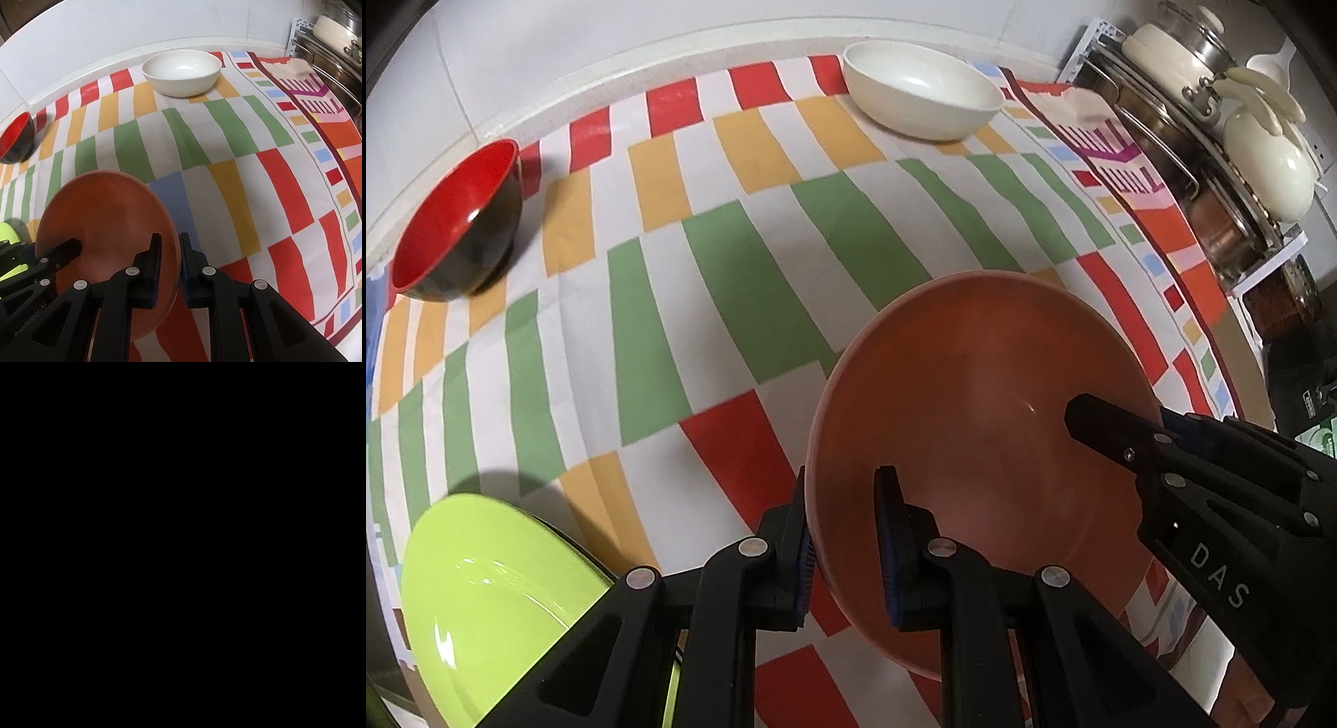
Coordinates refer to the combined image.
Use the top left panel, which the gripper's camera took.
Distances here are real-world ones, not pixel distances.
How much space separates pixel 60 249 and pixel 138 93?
0.278m

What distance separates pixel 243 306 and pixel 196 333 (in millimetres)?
99

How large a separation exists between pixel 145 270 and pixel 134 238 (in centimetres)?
6.3

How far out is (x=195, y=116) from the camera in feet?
0.776

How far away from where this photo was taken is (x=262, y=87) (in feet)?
0.889

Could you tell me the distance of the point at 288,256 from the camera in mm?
144

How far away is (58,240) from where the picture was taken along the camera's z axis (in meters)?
0.120

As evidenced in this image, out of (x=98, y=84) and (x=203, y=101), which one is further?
(x=98, y=84)

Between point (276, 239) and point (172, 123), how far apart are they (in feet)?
0.646

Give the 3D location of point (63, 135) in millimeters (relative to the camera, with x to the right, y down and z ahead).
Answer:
(-212, -87, 252)

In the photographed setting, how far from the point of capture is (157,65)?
0.259 meters

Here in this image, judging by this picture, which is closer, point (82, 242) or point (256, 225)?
point (82, 242)

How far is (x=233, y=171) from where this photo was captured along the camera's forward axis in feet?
0.632

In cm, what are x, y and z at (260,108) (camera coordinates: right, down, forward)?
(13.0, -11.9, 24.2)

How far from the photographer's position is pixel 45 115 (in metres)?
0.284

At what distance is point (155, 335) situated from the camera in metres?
0.115
